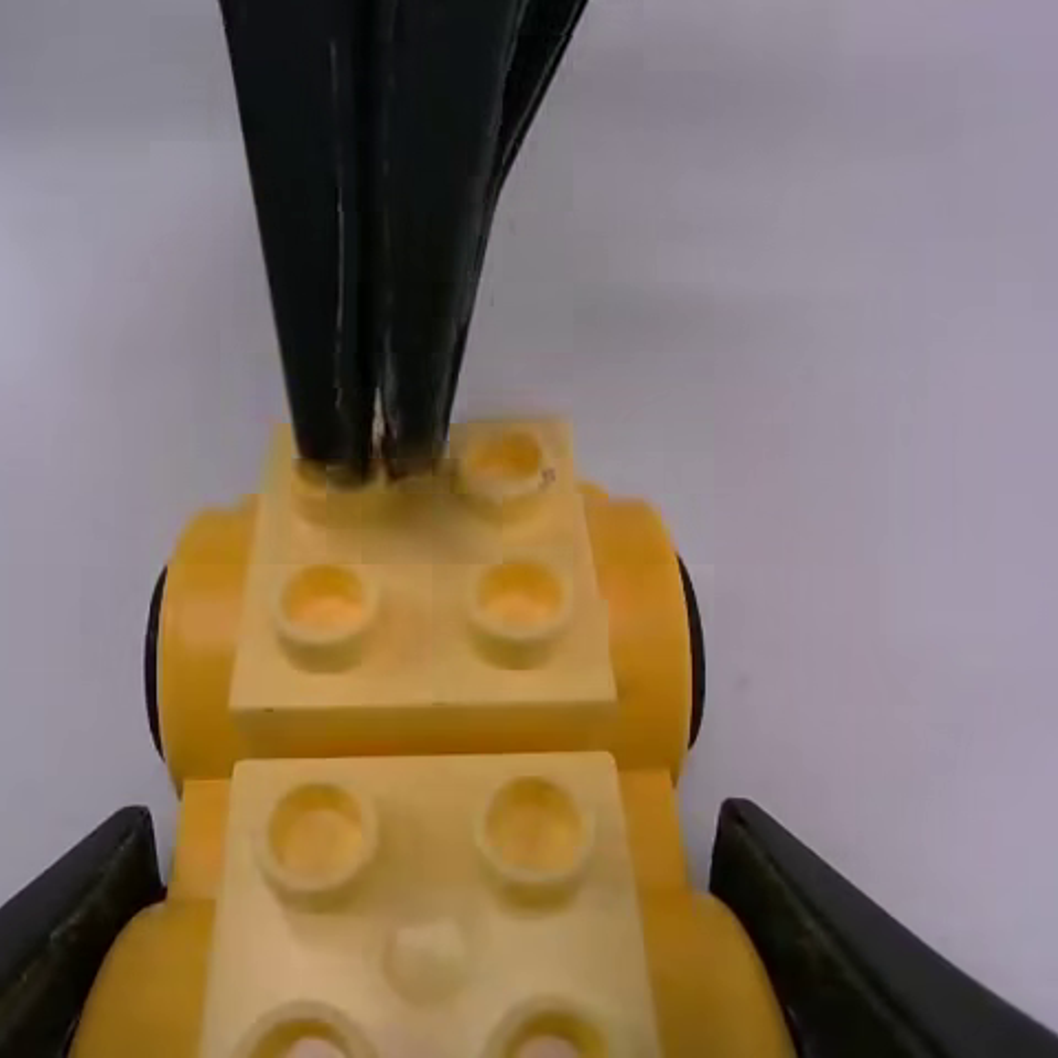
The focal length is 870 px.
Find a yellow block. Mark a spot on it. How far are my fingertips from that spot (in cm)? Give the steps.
Where the fingertips would meet: at (441, 856), depth ≈ 9.5 cm
Yellow block: at (428, 904), depth ≈ 6.6 cm
Ahead = object depth - fingertip depth = 6.6 - 9.5 = -2.9 cm
Right of the fingertips ≈ -0.1 cm
Down from the fingertips ≈ -0.7 cm
Straight-line distance = √(ahead² + right² + down²) = √((-2.9)² + (-0.1)² + (-0.7)²) = 3.0 cm
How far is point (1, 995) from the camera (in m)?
0.060
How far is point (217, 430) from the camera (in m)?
0.152
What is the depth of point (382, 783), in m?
0.072
